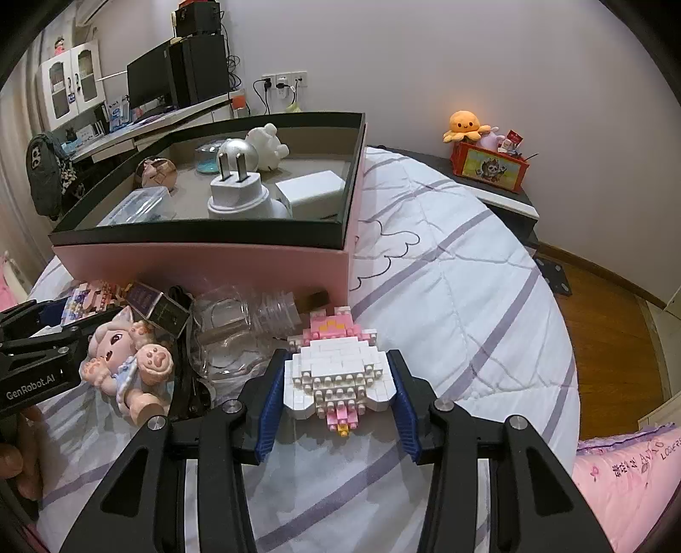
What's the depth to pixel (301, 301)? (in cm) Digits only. 12.9
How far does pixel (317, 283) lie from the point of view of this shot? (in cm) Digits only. 12.3
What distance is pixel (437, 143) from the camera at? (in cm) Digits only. 105.0
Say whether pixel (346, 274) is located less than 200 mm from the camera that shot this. Yes.
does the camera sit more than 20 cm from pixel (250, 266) No.
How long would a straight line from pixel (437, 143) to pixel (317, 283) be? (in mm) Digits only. 1271
